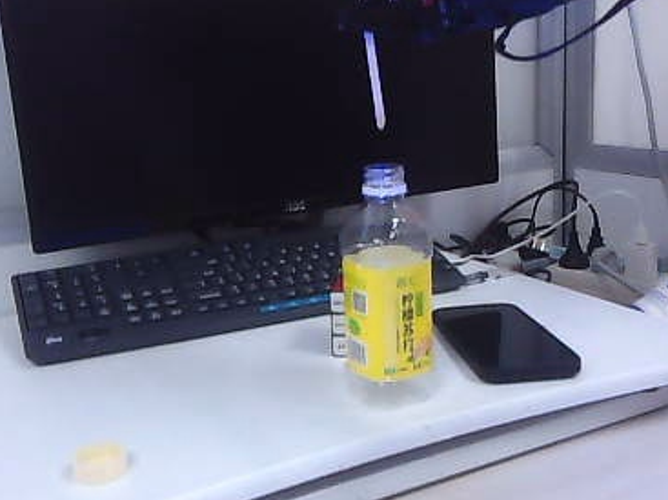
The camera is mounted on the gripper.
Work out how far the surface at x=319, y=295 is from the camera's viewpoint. ~32.1 inches.
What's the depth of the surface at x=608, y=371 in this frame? ~25.9 inches.
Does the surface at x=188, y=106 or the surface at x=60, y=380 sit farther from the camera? The surface at x=188, y=106.
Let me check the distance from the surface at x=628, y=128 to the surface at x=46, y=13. ~29.4 inches.
